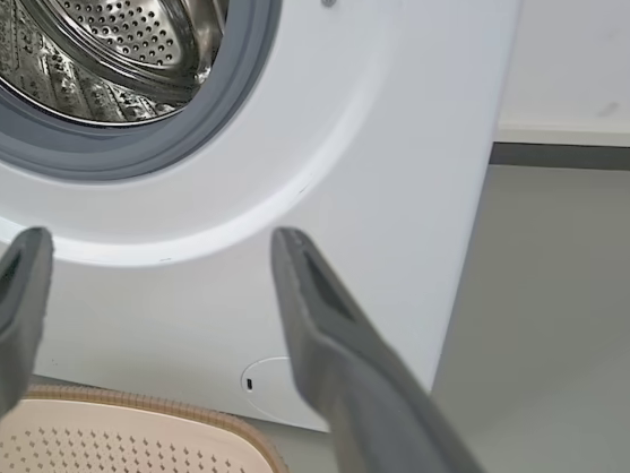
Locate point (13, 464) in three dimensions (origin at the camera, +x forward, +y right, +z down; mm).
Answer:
(493, -286, 224)

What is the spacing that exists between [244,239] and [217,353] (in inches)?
6.10

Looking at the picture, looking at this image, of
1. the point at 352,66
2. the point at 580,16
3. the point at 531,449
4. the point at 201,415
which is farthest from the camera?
the point at 580,16

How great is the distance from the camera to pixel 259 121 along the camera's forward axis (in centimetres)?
40.7

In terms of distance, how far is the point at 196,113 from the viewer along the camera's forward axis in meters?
0.40

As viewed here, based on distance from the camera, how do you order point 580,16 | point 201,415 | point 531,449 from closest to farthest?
point 201,415
point 531,449
point 580,16

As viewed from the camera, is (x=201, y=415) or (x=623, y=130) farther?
(x=623, y=130)

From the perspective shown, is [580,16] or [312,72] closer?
[312,72]

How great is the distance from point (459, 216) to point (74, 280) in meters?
0.34

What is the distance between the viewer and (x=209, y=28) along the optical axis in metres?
0.73

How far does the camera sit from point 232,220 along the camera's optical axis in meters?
0.46

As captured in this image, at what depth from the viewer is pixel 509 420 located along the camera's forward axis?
68.2cm

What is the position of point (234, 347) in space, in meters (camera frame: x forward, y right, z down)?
(0.540, -0.076, 0.106)

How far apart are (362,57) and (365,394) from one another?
1.045ft

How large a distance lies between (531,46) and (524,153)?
0.600 feet

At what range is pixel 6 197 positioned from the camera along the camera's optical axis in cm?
47.3

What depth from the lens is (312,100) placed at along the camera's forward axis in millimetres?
392

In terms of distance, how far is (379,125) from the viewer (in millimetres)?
381

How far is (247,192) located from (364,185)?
0.09 m

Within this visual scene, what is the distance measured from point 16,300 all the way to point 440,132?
0.33 m

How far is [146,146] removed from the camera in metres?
0.43

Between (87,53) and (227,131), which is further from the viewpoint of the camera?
(87,53)

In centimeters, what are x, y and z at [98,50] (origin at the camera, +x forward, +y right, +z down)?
(72.3, -29.2, -26.0)
